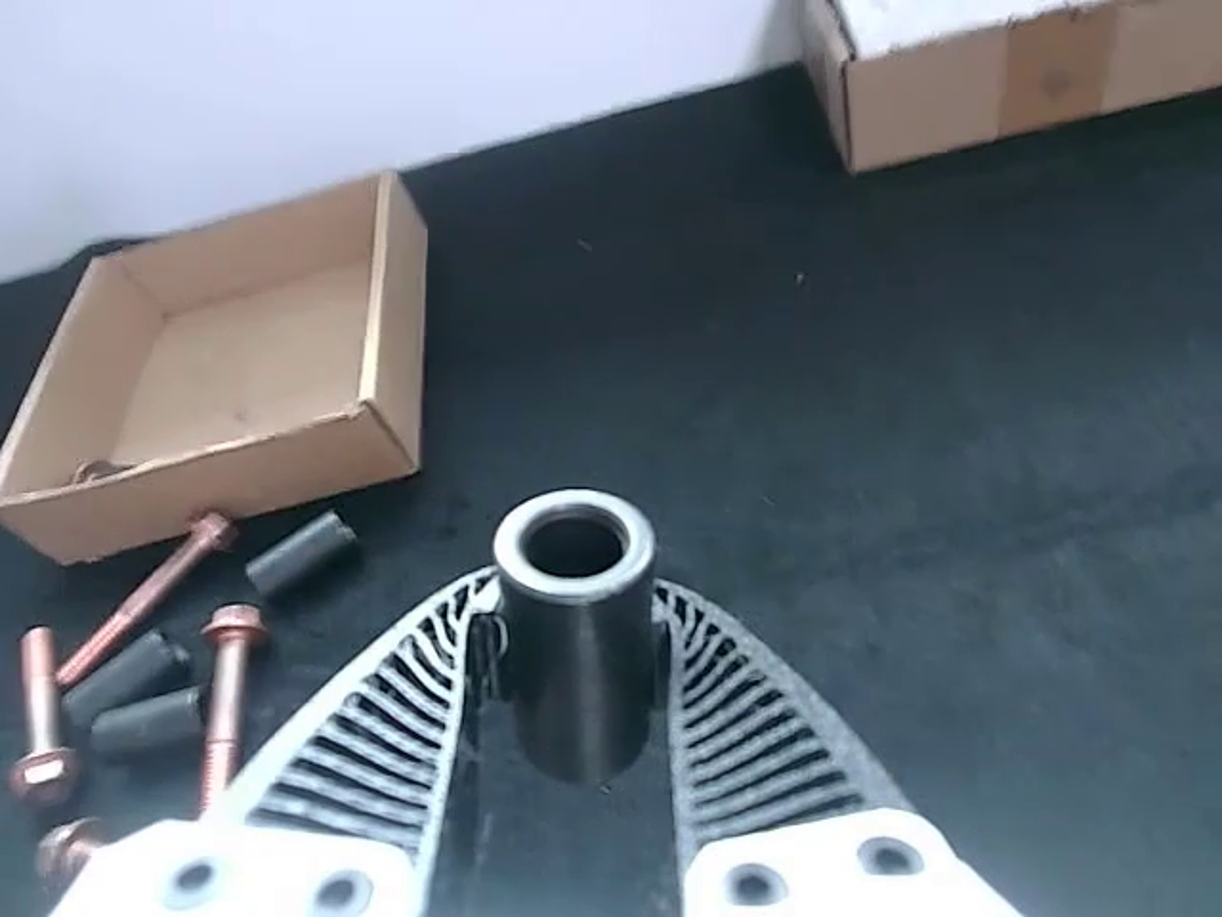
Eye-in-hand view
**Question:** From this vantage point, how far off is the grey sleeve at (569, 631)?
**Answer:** 10.3 centimeters

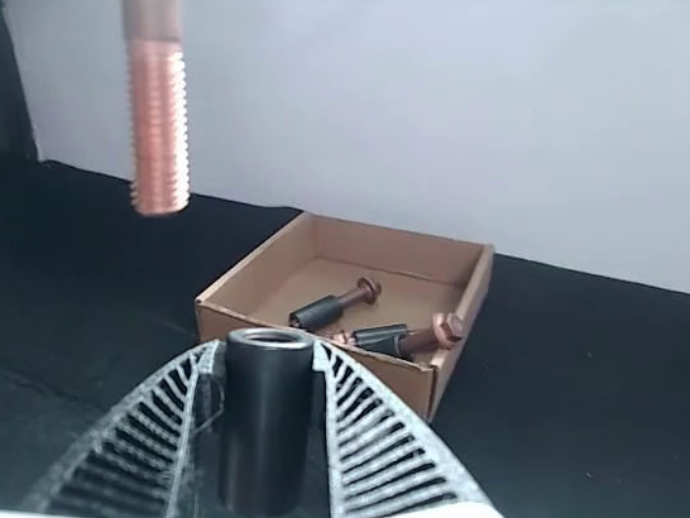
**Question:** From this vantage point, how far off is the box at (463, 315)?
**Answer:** 32.6 centimeters

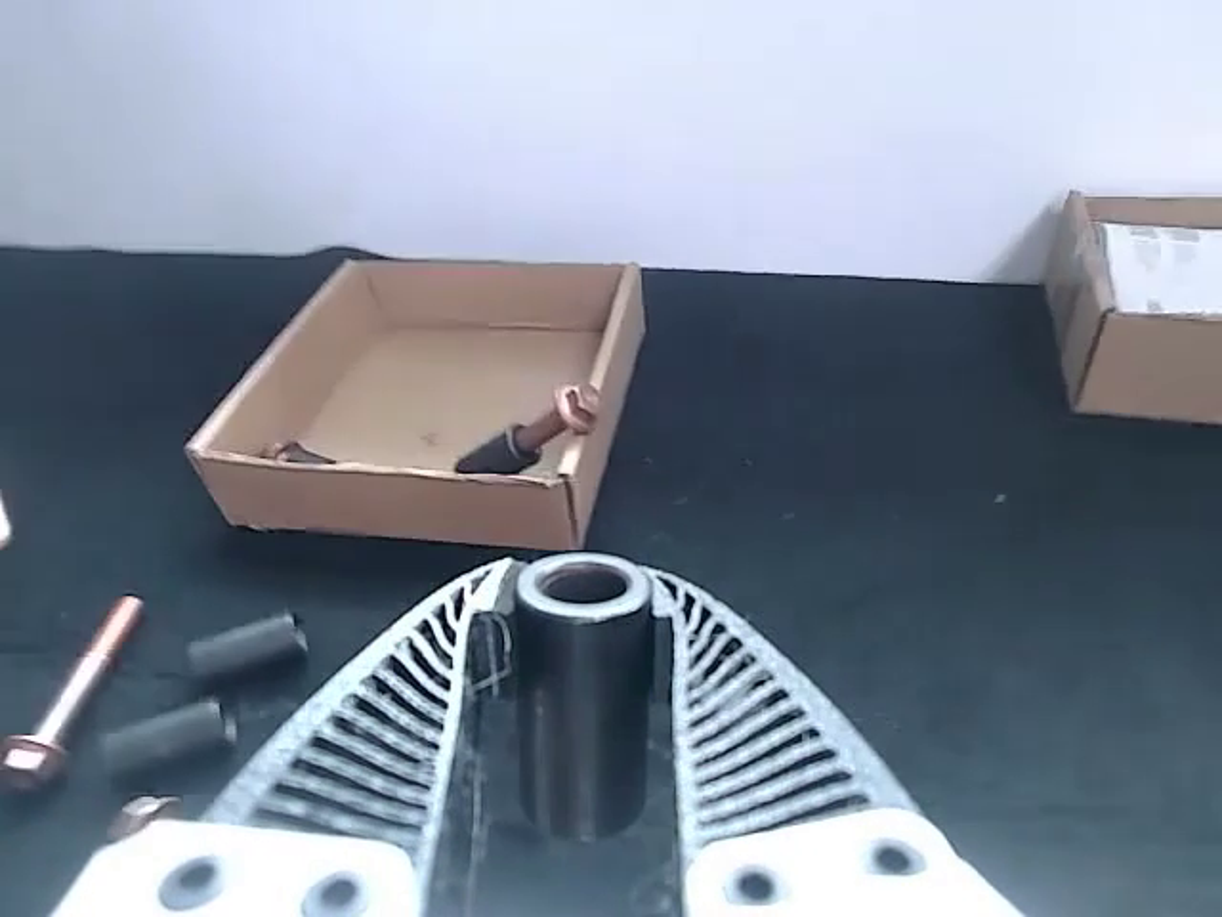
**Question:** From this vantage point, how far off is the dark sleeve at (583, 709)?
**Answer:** 11.6 centimeters

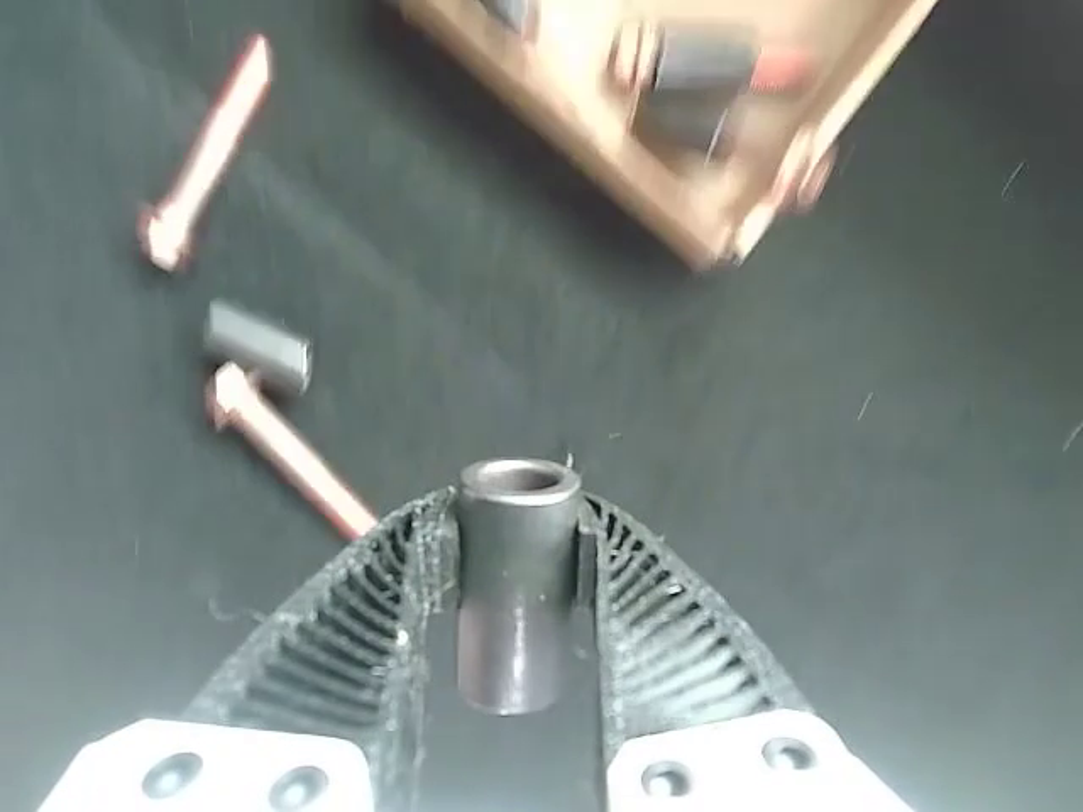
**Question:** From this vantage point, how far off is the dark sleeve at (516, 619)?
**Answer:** 11.7 centimeters

